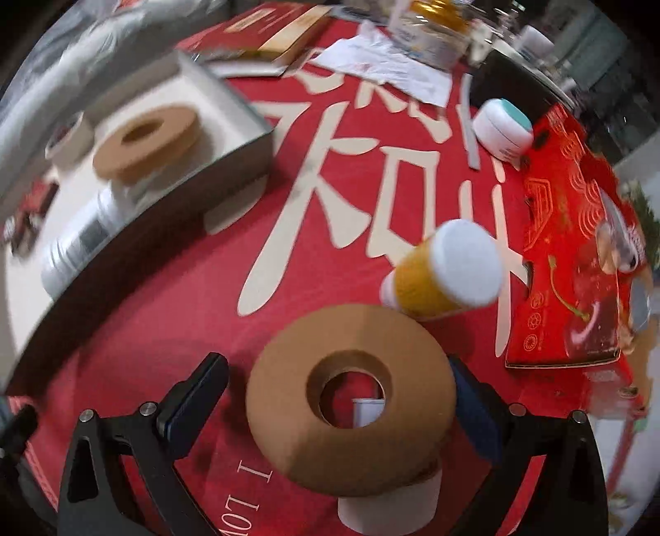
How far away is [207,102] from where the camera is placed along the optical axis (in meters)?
0.15

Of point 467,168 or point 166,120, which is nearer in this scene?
point 166,120

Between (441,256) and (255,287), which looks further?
(255,287)

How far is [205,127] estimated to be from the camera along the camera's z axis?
14.4 centimetres

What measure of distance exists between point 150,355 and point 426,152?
237 millimetres

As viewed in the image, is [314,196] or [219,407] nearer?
[219,407]

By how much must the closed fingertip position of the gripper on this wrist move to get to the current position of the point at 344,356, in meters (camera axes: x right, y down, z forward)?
(0.004, -0.005, -0.025)

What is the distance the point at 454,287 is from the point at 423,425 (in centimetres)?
5.4

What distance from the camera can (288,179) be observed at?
0.484ft

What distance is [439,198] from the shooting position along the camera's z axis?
16.5 centimetres

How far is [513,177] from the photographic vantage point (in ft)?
0.65

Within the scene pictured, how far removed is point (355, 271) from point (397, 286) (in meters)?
0.03

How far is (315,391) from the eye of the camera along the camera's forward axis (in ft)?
0.34

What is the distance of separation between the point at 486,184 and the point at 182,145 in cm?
23.4

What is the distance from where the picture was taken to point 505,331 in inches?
5.82

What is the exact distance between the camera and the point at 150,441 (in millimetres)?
50

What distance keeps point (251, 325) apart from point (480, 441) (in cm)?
11.5

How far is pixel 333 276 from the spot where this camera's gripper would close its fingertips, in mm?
40

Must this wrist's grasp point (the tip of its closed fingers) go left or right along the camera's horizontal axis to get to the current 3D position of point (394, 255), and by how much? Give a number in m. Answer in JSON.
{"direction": "right", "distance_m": 0.035}

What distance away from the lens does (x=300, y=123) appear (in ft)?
0.54

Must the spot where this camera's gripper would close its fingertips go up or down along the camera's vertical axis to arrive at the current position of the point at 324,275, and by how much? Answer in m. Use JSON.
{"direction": "up", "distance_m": 0.040}

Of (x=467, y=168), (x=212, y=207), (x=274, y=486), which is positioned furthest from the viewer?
(x=467, y=168)

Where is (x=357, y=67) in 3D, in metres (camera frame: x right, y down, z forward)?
(0.026, -0.225, 0.196)

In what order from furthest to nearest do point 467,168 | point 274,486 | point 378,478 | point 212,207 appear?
point 467,168, point 212,207, point 274,486, point 378,478

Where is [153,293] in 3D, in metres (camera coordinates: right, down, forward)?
(-0.100, 0.007, 0.116)

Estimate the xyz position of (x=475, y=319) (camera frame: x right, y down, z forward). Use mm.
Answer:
(93, 24, 146)

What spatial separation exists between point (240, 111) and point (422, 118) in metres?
0.16
